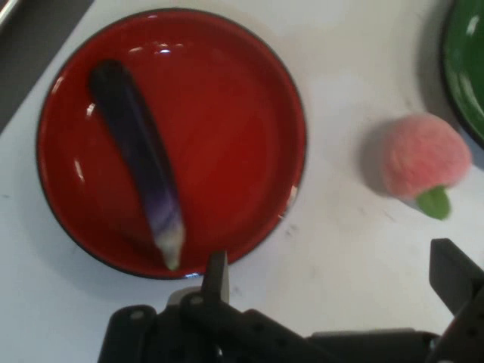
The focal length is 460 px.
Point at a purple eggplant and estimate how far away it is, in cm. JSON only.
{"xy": [140, 155], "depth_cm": 40.3}
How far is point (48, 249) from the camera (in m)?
0.437
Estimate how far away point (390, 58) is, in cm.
43.9
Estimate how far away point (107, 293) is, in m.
0.427
